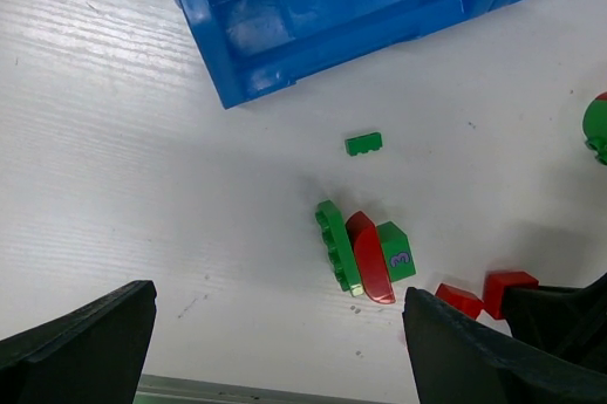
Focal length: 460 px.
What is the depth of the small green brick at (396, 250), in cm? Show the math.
Real size ≈ 4.2 cm
Opposite edges: (389, 221), (403, 277)
Apparent size = sqrt((403 - 389)^2 + (277 - 221)^2) = 58 px
Distance = focal length * real size / apparent size = 460 * 4.2 / 58 = 33.3 cm
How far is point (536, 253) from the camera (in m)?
0.369
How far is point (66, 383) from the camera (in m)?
0.094
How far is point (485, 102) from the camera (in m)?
0.320
